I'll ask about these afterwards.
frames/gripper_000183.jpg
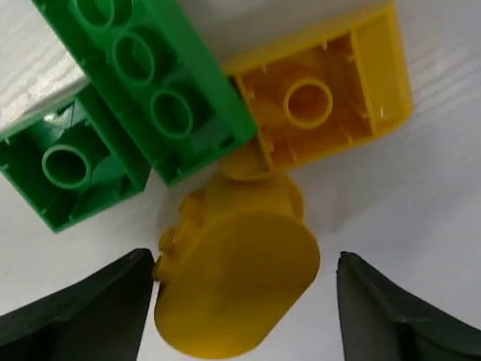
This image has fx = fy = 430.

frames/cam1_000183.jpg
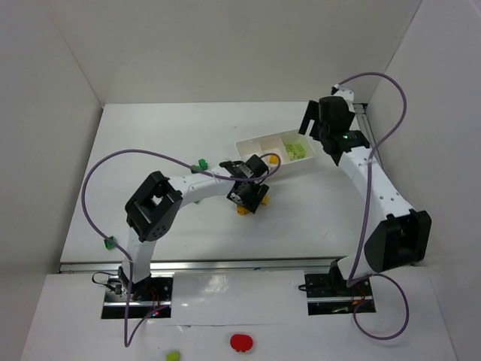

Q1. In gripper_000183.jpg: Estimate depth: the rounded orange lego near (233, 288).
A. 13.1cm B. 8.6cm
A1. A. 13.1cm

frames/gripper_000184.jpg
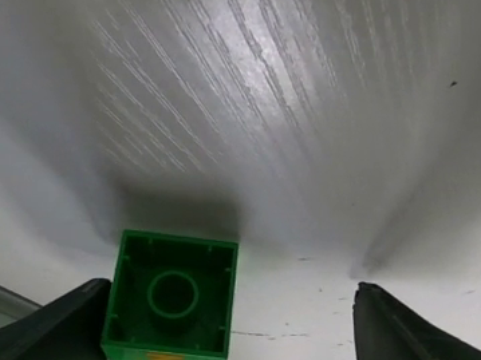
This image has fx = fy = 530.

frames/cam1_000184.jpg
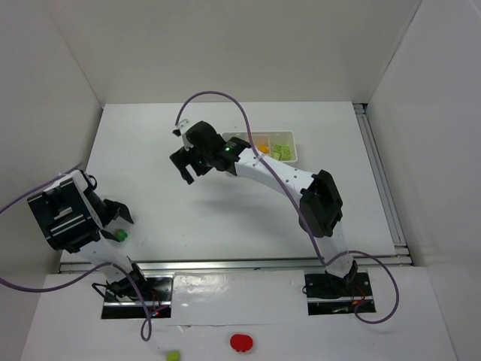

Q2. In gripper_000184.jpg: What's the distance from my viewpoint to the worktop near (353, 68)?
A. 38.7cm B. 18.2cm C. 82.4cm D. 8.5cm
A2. D. 8.5cm

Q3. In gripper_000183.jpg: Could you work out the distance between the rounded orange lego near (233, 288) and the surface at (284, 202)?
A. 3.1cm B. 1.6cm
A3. A. 3.1cm

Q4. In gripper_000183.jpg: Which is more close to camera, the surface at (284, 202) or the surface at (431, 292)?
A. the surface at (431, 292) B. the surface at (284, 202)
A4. B. the surface at (284, 202)

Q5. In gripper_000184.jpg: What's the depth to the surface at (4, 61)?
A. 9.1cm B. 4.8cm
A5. A. 9.1cm

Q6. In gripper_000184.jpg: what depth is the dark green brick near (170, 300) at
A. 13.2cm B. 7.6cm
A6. A. 13.2cm

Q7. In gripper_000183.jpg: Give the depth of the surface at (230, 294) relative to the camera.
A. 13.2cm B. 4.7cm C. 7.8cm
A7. A. 13.2cm

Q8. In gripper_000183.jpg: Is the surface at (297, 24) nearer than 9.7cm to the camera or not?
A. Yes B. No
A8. B. No

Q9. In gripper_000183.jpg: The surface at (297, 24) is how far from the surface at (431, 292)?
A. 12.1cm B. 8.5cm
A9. A. 12.1cm

